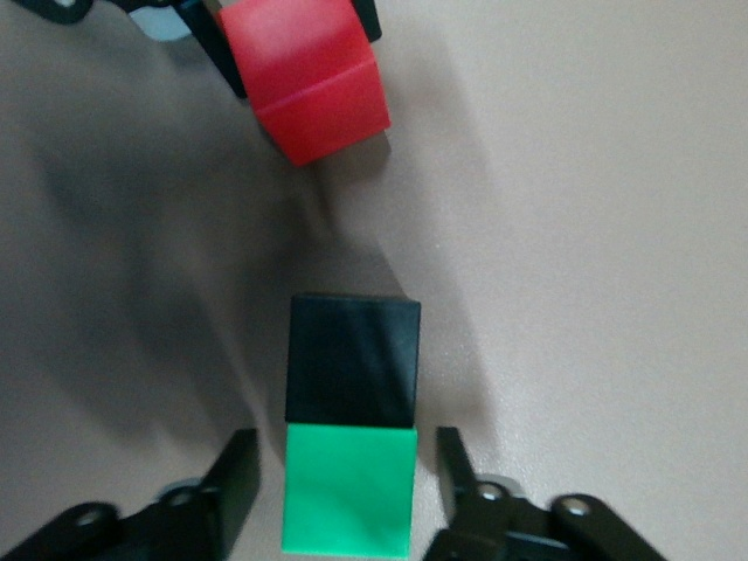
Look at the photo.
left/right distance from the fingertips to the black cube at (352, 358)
right: 0.004 meters
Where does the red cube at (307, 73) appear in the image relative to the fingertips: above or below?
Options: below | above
above
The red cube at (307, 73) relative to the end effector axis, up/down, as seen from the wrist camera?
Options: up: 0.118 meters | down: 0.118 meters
up: 0.118 meters
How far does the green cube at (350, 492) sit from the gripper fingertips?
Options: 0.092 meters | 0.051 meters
0.051 meters
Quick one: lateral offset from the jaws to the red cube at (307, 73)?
left: 0.007 meters
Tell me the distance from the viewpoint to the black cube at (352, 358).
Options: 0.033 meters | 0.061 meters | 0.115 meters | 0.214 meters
0.115 meters
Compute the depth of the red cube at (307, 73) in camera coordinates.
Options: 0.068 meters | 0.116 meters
0.116 meters
